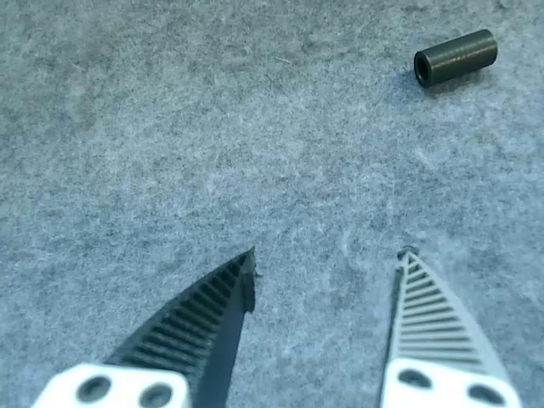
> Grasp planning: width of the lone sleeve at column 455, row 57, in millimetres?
17 millimetres.
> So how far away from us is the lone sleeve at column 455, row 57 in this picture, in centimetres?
18.4 centimetres.
